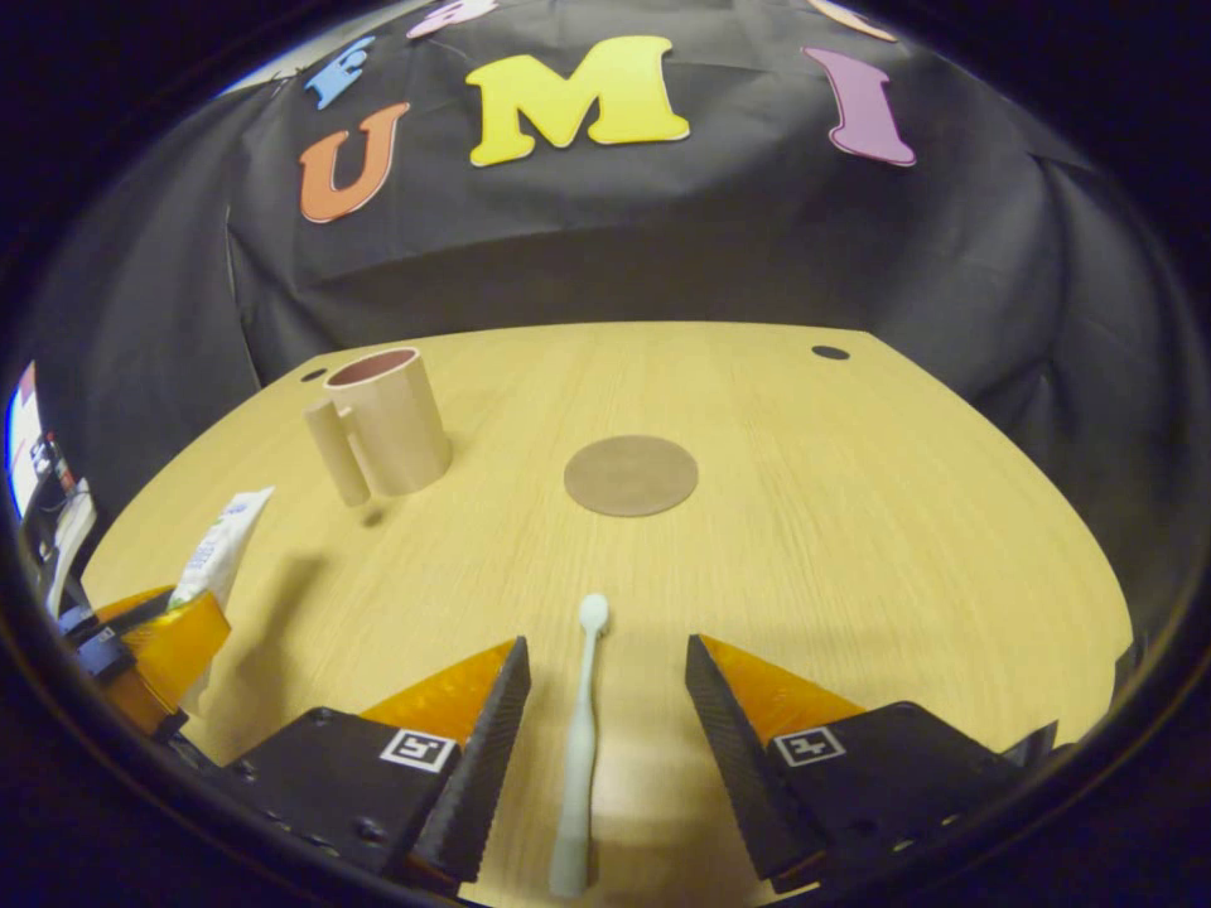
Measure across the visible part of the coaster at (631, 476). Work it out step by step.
Real span ≈ 9.3 cm
Edges: (564, 476), (698, 476)
Span in the image = 698 - 564 = 134 px
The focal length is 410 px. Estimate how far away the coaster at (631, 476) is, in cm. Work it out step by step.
Distance = focal length · real span / span in the image = 410 · 9.3 / 134 = 28.5 cm
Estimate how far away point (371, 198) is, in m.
0.519
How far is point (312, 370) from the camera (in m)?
0.617
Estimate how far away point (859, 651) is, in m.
0.148
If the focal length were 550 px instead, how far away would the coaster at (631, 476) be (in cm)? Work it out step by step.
Distance = focal length · real span / span in the image = 550 · 9.3 / 134 = 38.2 cm
